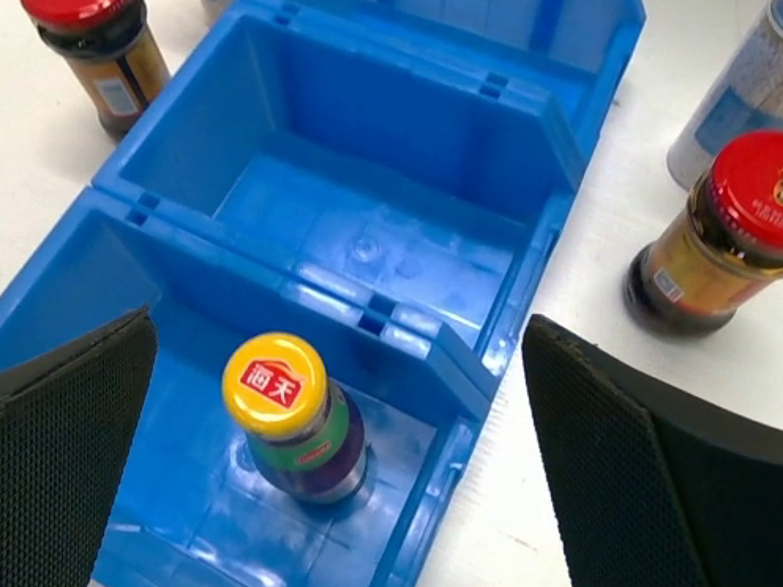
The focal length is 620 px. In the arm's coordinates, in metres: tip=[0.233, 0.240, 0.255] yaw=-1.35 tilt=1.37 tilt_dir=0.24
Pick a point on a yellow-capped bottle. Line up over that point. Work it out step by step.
Yellow-capped bottle: pixel (303, 428)
Spot straight below the gripper: (368, 453)
Gap right in the picture ≈ -0.016 m
Gap up in the picture ≈ -0.011 m (measured parallel to the ground, though from here the point appears above the landing spot)
Picture right, in the arm's axes = (cos(yaw), sin(yaw)) = (cos(-1.35), sin(-1.35)) = (0.219, -0.976)
Picture up, in the arm's axes = (-sin(yaw), cos(yaw)) = (0.976, 0.219)
Move = gap right * picture right + gap up * picture up = -0.016 * (0.219, -0.976) + (-0.011) * (0.976, 0.219) = (-0.014, 0.013) m
Target = tip + move = (0.233, 0.240) + (-0.014, 0.013) = (0.219, 0.253) m
Length of the move = sqrt((-0.014)^2 + 0.013^2) = 0.019 m
Lined up to begin with (within 0.02 m)? 0.019 < 0.02, so yes
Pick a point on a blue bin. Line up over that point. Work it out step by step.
Blue bin: pixel (352, 175)
Spot straight below the gripper: (368, 453)
Gap right in the picture ≈ -0.016 m
Gap up in the picture ≈ 0.211 m
Picture right, in the arm's axes = (cos(yaw), sin(yaw)) = (cos(-1.35), sin(-1.35)) = (0.219, -0.976)
Picture up, in the arm's axes = (-sin(yaw), cos(yaw)) = (0.976, 0.219)
Move = gap right * picture right + gap up * picture up = -0.016 * (0.219, -0.976) + 0.211 * (0.976, 0.219) = (0.202, 0.062) m
Target = tip + move = (0.233, 0.240) + (0.202, 0.062) = (0.435, 0.302) m
Length of the move = sqrt(0.202^2 + 0.062^2) = 0.211 m
Lined up to begin with (within 0.02 m)? 0.211 >= 0.02, so no
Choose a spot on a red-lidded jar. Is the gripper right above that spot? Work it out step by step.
Red-lidded jar: pixel (777, 199)
Spot straight below the gripper: (368, 453)
Gap right in the picture ≈ 0.190 m
Gap up in the picture ≈ 0.102 m
Picture right, in the arm's axes = (cos(yaw), sin(yaw)) = (cos(-1.35), sin(-1.35)) = (0.219, -0.976)
Picture up, in the arm's axes = (-sin(yaw), cos(yaw)) = (0.976, 0.219)
Move = gap right * picture right + gap up * picture up = 0.190 * (0.219, -0.976) + 0.102 * (0.976, 0.219) = (0.141, -0.163) m
Target = tip + move = (0.233, 0.240) + (0.141, -0.163) = (0.374, 0.077) m
Length of the move = sqrt(0.141^2 + (-0.163)^2) = 0.216 m
Lined up (within 0.02 m)? 0.216 >= 0.02, so no
